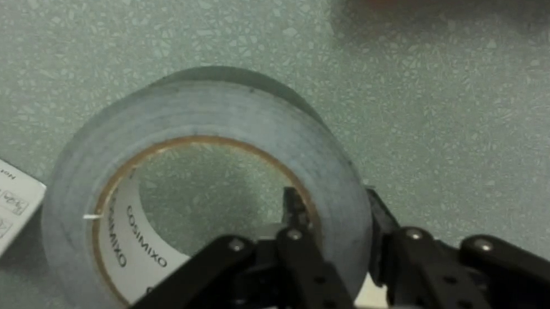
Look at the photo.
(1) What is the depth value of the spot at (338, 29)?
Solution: 266 millimetres
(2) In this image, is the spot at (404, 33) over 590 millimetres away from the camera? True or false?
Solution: False
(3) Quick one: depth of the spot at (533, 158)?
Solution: 321 millimetres
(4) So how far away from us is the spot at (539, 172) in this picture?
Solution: 326 millimetres
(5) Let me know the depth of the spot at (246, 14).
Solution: 255 millimetres
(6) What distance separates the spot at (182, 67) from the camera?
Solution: 262 millimetres
